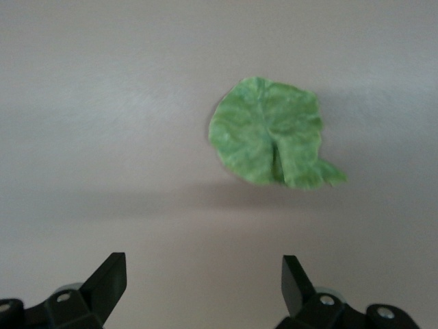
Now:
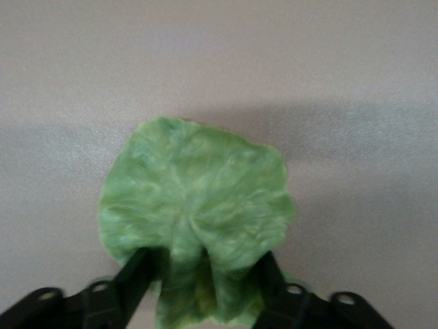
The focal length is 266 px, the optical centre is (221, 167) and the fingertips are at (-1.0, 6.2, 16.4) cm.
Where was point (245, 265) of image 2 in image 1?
[297, 150]
